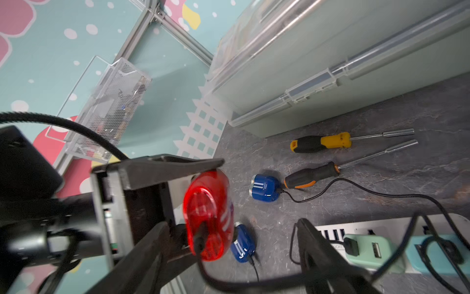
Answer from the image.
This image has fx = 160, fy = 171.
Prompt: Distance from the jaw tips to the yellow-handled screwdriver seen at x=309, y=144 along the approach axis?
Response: Approximately 22.7 cm

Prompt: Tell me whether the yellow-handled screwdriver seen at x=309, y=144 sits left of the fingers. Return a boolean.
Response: False

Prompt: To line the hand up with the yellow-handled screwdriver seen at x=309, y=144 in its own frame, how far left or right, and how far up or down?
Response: 15.2 cm to the right and 6.0 cm down

